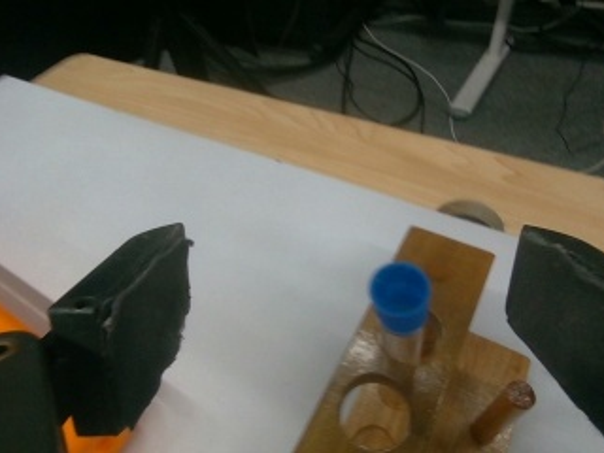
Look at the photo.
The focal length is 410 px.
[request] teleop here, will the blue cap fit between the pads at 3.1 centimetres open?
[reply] Yes
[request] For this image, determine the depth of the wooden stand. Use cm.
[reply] 12.9
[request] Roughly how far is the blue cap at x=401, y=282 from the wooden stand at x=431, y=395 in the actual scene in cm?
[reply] 4.4
